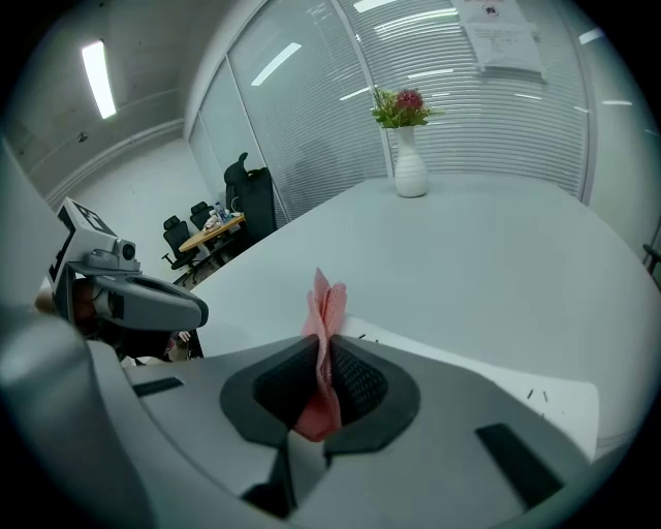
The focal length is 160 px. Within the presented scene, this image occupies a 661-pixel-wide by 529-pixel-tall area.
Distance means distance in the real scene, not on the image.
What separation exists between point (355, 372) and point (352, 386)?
1.3 centimetres

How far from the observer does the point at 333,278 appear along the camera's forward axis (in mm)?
232

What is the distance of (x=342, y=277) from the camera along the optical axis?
0.228m

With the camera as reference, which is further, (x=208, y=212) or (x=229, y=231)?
(x=208, y=212)

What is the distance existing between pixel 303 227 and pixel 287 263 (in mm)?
186

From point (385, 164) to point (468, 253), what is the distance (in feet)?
2.809

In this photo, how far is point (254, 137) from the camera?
1221 millimetres

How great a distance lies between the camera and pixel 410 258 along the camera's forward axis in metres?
0.215

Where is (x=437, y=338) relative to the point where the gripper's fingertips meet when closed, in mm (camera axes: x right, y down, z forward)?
(108, 18, 11)

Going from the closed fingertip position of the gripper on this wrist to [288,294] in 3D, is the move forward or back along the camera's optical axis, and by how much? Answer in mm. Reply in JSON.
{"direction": "forward", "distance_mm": 123}

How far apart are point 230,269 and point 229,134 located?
80.52 inches

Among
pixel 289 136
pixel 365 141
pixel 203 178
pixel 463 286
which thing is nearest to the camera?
pixel 463 286

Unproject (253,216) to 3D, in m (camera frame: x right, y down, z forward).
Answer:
(-0.553, -0.334, 1.086)

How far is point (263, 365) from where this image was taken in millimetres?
63

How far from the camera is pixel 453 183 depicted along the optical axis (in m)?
0.460

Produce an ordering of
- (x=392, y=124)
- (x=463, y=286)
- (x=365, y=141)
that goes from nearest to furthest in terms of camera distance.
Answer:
(x=463, y=286)
(x=392, y=124)
(x=365, y=141)

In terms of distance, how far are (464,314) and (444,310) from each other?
0.068 feet

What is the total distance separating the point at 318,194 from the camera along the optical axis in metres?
1.241

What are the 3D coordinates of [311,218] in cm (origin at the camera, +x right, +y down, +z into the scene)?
(-5.4, -14.5, 51.9)

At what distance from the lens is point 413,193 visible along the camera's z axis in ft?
1.358

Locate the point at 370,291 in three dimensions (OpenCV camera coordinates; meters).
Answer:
(0.054, 0.039, 0.190)

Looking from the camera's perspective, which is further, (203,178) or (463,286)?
(203,178)

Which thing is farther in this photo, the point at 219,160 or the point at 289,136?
the point at 219,160

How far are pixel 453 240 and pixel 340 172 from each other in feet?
3.271

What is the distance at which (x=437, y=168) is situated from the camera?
0.643m

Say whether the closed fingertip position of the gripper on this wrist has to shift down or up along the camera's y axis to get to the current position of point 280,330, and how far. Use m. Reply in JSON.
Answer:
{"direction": "down", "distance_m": 0.032}

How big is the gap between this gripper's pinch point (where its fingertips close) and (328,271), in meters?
0.148
